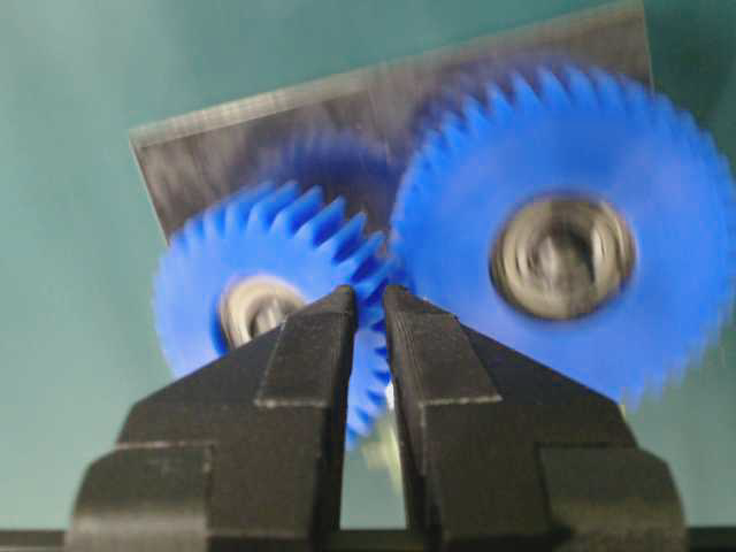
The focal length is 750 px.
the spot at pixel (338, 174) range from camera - 22.1 cm
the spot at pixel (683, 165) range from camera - 16.8 cm
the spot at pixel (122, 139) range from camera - 23.7 cm
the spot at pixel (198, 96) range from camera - 22.8 cm
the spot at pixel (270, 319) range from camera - 17.4 cm
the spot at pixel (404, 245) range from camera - 18.1 cm
